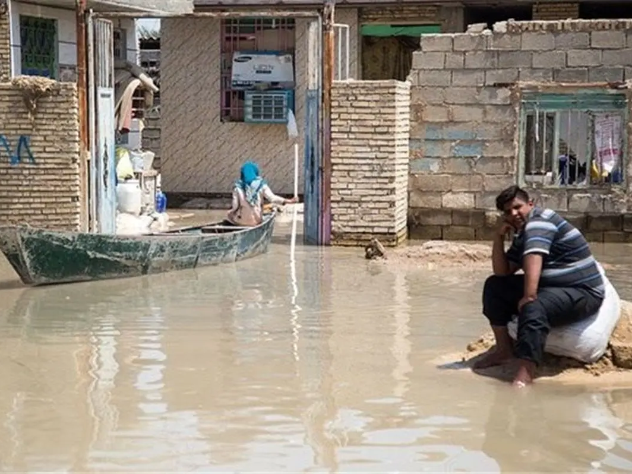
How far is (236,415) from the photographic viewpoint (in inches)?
293

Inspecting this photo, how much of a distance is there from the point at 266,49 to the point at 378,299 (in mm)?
11416

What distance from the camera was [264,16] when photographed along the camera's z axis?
15969mm

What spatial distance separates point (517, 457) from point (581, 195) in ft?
34.9

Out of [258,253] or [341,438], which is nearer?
[341,438]

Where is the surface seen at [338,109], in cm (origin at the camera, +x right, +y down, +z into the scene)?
(29, -160, 1612)

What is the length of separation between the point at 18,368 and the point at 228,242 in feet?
18.4

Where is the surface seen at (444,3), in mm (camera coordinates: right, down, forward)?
(2168, -3941, 21664)

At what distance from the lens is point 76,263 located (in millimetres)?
12496

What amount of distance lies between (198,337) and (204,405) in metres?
2.30

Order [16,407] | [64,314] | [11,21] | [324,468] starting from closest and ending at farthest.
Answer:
[324,468] → [16,407] → [64,314] → [11,21]

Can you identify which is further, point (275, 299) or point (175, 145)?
point (175, 145)

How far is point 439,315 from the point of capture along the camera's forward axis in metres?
11.1

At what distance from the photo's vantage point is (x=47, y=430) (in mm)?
7080

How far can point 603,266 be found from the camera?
14370 mm

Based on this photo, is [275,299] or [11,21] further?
[11,21]

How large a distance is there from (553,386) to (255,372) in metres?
2.00

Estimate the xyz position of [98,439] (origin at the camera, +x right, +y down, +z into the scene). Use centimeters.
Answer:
(-116, 109, 690)

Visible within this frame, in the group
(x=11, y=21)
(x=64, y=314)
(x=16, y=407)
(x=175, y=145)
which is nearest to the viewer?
(x=16, y=407)

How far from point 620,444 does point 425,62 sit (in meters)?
10.4

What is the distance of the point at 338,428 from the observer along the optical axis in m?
7.16

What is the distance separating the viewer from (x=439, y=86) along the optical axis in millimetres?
16623

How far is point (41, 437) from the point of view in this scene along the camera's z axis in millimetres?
6947
